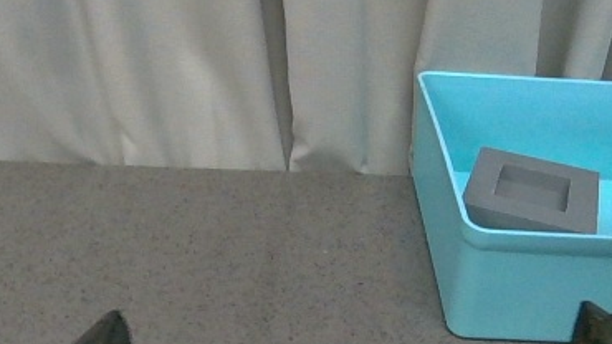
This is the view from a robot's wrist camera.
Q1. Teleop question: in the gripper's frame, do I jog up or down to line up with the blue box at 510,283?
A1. Down

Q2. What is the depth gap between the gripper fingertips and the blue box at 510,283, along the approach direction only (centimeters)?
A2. Approximately 26.6 cm

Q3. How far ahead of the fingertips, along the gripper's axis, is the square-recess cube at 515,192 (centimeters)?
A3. Approximately 34.9 cm

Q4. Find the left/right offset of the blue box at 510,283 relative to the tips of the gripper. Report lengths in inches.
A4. Right 5.5 in

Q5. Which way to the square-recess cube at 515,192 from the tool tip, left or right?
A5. Right

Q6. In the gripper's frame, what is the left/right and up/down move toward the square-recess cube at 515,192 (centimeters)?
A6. Right 16.5 cm, down 16.8 cm

